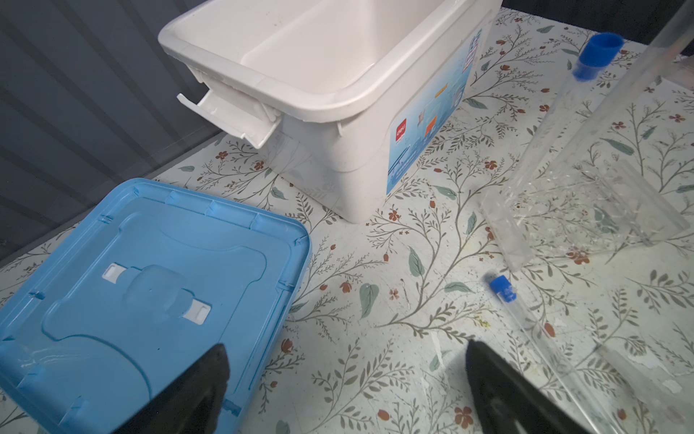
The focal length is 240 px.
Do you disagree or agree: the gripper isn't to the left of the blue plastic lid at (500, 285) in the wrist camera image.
disagree
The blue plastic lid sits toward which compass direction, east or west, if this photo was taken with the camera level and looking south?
west
